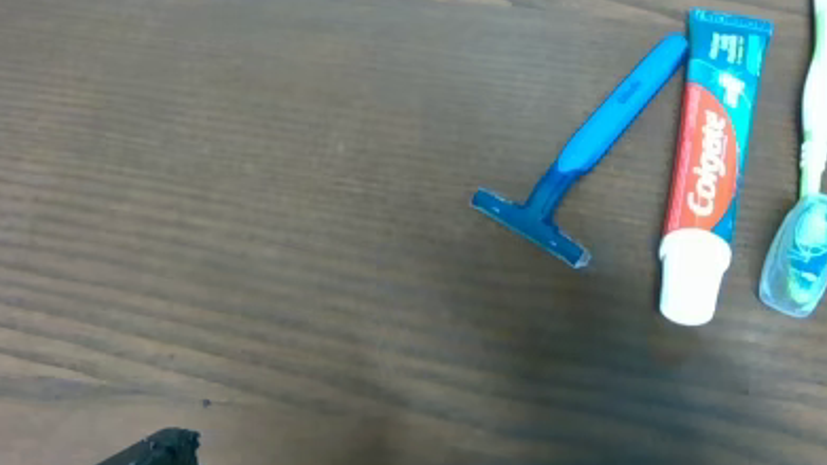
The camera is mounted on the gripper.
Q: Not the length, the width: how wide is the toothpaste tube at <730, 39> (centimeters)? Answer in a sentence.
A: That'd be about 2.1 cm.
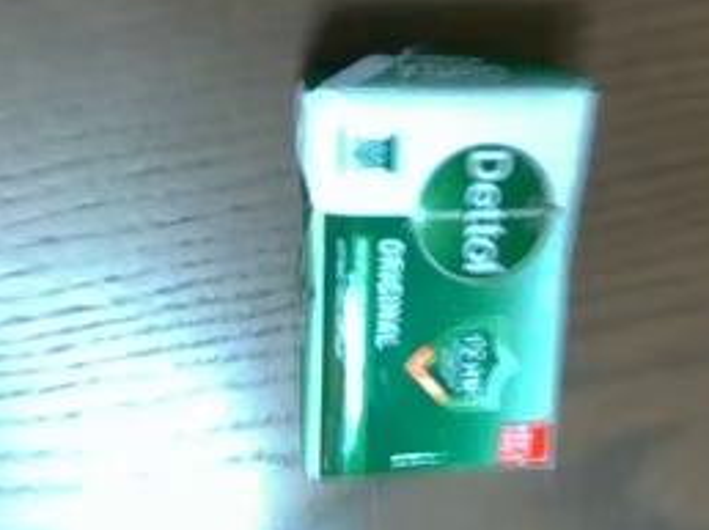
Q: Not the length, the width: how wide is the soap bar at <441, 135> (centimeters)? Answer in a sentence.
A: That'd be about 5.3 cm.
